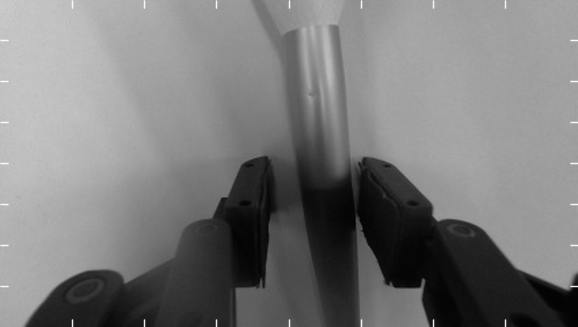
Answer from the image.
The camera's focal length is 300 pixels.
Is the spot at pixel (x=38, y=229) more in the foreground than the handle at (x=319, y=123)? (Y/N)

N

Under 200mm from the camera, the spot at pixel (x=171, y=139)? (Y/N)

Y

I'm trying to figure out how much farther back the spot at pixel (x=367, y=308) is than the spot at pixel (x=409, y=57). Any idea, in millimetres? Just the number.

20

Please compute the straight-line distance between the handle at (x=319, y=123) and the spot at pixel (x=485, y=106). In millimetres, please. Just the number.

61

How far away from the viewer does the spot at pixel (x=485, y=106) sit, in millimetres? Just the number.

100

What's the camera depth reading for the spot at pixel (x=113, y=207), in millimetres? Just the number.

109

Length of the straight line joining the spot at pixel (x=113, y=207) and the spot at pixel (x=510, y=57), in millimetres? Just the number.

147

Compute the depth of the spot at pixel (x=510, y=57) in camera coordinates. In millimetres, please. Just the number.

96

